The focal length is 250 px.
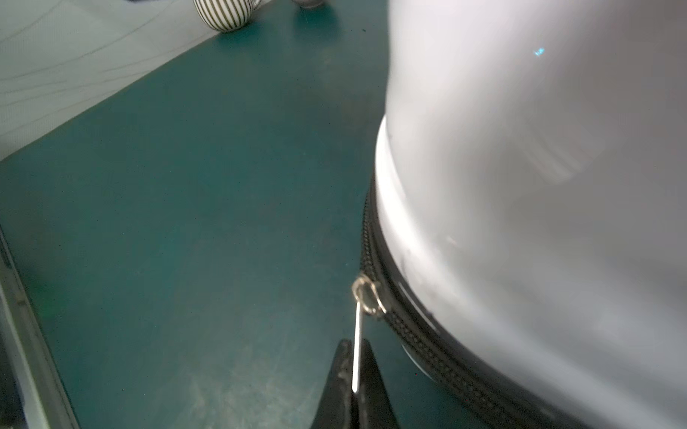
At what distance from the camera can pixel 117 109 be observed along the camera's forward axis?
1.317 feet

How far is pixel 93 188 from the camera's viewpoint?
30.6cm

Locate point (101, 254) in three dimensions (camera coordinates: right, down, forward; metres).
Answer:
(-0.245, 0.038, 0.253)

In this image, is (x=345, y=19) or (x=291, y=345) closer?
(x=291, y=345)

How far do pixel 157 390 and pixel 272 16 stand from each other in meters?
0.620

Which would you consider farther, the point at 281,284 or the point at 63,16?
the point at 63,16

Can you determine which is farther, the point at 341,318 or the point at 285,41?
the point at 285,41

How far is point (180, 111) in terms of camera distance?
1.240 ft

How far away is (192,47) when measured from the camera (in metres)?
0.497

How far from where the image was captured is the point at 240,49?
1.543 ft

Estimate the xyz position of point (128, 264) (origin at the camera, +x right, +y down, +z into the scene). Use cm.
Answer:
(-21.0, 4.5, 24.4)

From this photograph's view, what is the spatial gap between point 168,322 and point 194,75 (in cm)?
39.7

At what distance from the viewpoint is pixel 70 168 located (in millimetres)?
331

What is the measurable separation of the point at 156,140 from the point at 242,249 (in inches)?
8.99

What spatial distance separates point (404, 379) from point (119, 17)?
62.4 centimetres

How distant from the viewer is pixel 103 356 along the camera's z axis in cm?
20.1

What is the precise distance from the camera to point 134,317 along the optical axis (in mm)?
215
